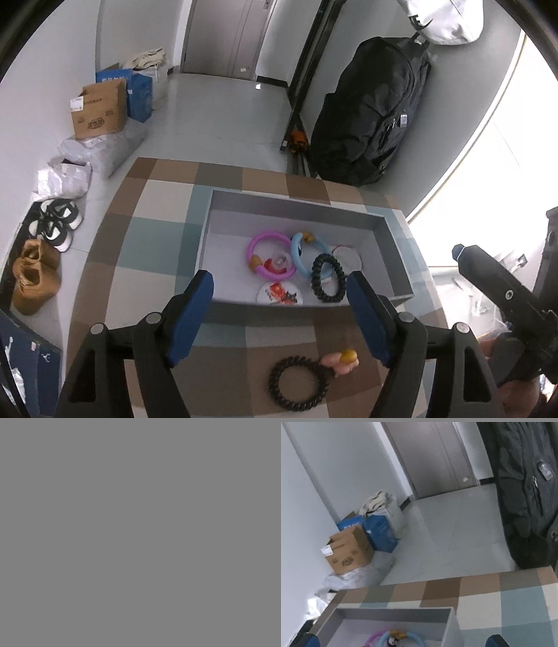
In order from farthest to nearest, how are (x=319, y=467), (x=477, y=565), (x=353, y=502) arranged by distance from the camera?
1. (x=353, y=502)
2. (x=319, y=467)
3. (x=477, y=565)

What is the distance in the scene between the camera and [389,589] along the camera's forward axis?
1.195 ft

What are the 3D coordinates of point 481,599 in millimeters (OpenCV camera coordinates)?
(91, 89, 263)

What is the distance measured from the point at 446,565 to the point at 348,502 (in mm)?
1002

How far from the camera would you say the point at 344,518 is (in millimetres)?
1518

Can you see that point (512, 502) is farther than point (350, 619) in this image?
Yes

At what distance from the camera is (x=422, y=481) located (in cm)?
255.5

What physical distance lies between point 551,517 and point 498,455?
166 millimetres

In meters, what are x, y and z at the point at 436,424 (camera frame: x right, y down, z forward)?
(0.219, -1.350, 2.126)

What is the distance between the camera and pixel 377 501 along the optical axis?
148.9 centimetres

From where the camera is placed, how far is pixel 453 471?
7.792 feet

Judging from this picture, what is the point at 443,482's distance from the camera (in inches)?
97.78

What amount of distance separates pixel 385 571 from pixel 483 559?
1.993 ft

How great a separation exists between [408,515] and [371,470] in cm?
64.6

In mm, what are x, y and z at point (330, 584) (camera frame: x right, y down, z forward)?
(-572, 304, 1148)

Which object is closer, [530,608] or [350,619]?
[530,608]

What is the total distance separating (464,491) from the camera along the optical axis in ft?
7.792

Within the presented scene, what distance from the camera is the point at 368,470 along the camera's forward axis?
6.411ft

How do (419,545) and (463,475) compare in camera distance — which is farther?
(463,475)

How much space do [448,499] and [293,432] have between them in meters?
1.734

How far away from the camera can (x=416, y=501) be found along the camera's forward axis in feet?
8.826

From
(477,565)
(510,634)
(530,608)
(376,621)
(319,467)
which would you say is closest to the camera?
(510,634)

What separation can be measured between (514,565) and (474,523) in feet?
2.026
